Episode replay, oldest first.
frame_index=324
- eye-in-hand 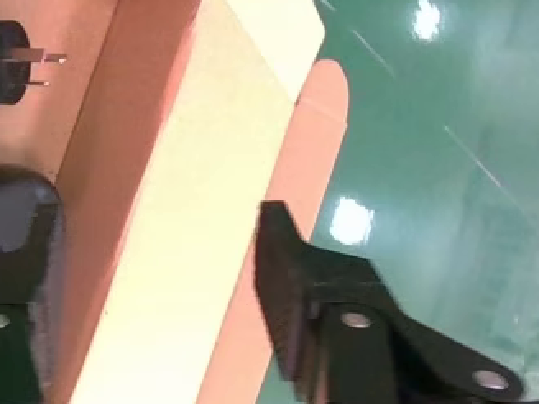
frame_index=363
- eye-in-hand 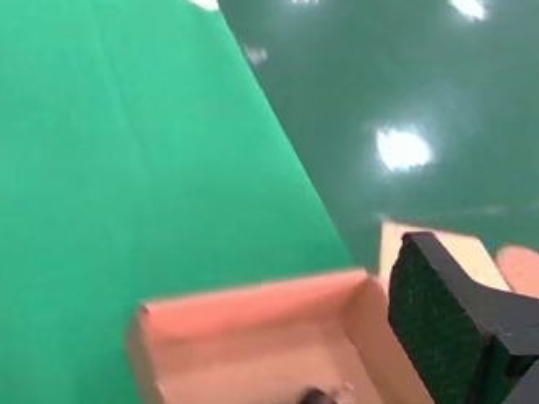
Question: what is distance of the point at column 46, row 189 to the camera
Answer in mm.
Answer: 544 millimeters

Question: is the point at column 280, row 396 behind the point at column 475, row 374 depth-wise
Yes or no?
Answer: yes

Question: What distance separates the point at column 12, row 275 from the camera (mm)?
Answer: 480 millimeters

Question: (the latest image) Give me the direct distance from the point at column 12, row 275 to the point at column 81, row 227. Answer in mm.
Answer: 71 millimeters

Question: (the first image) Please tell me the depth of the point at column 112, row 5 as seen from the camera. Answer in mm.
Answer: 354 millimeters

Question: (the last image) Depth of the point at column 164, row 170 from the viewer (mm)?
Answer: 605 millimeters

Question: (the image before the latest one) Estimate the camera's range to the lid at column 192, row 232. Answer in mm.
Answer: 430 millimeters

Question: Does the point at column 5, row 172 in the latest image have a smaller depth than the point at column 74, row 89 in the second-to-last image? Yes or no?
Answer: no

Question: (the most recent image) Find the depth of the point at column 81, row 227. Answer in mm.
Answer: 531 millimeters

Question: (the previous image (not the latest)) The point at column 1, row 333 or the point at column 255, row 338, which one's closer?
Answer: the point at column 1, row 333

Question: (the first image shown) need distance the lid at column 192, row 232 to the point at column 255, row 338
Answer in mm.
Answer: 110 millimeters

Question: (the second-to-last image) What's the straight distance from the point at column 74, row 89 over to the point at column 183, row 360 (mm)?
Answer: 188 millimeters

